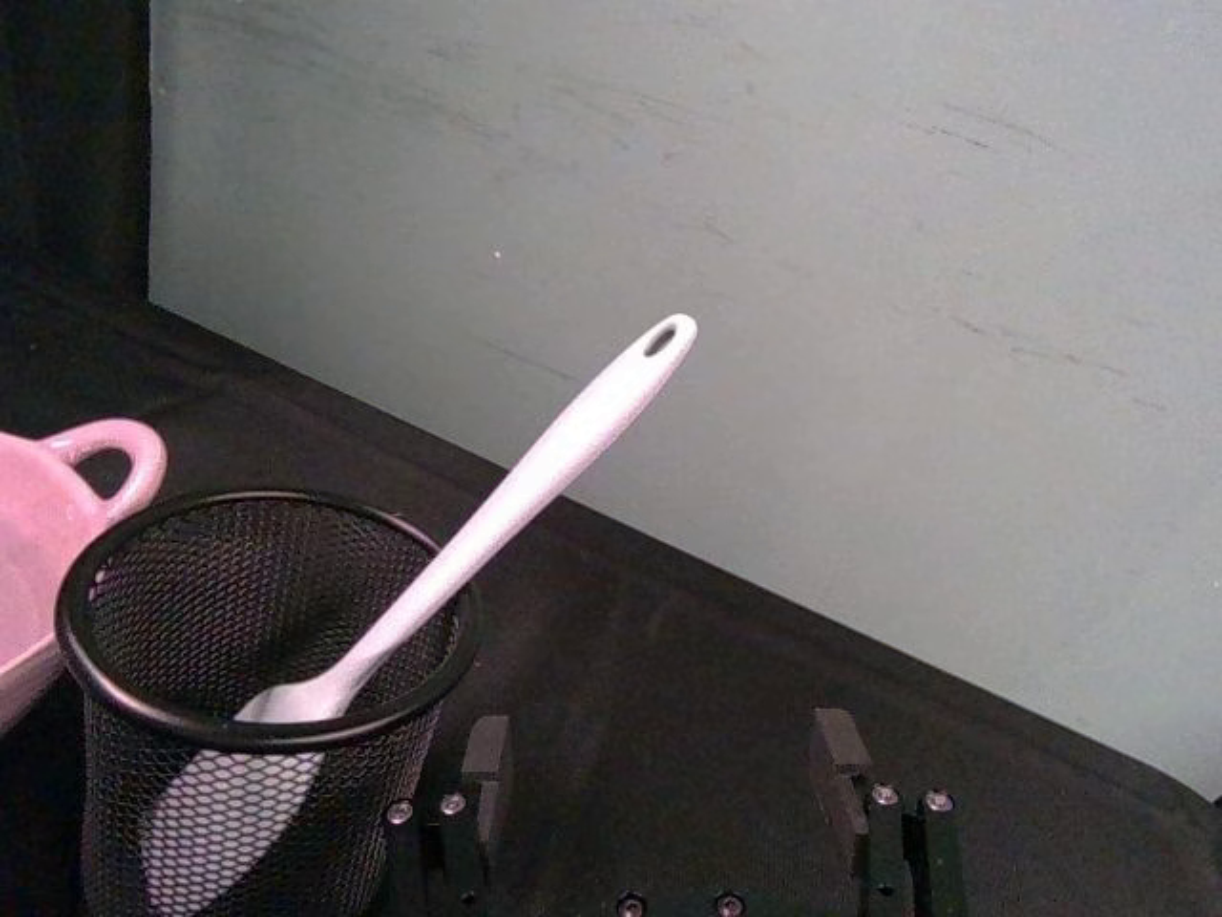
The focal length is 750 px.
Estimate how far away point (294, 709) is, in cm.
20.7
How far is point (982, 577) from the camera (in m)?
0.702
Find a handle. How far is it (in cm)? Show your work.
Pixel: (631, 383)
Endpoints: (336, 678), (692, 321)
Size in the image = √((692 − 336)² + (678 − 321)²) = 504 px
True size ≈ 13.5 cm
Distance from the camera = focal length × true size / size in the image = 750 × 13.5 / 504 = 20.1 cm
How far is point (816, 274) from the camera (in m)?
0.648
